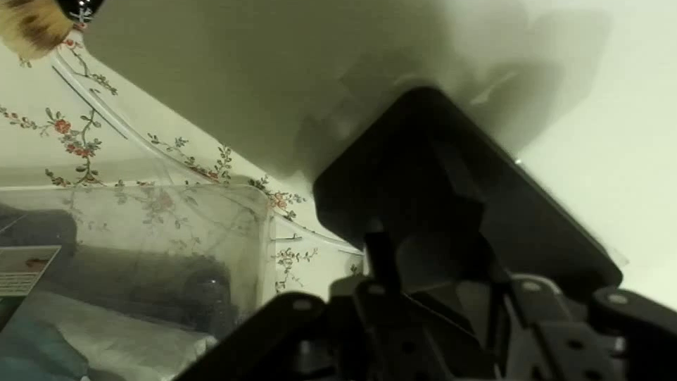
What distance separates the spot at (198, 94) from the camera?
18.8 cm
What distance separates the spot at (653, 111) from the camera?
19.9 cm
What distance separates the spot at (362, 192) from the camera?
19.5 cm
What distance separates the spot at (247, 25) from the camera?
17.6 cm
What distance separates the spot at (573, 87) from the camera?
19.3 cm
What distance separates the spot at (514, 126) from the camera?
19.9 cm
